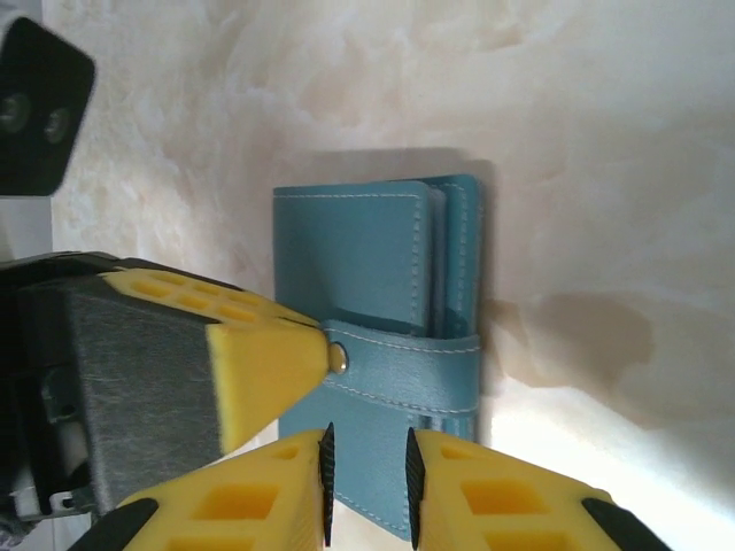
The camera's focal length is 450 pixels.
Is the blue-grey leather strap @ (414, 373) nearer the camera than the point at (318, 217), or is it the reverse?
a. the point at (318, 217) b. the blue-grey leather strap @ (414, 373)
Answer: b
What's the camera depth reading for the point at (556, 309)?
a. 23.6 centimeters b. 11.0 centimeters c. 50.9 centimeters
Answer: b
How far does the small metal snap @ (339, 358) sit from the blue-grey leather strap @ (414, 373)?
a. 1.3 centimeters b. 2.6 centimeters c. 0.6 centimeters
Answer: b
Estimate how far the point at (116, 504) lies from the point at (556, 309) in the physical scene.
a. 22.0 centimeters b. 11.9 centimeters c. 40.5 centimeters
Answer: b
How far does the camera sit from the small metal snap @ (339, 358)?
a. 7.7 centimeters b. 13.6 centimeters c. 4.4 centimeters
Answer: b
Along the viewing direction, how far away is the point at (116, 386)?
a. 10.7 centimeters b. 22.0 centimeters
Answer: a
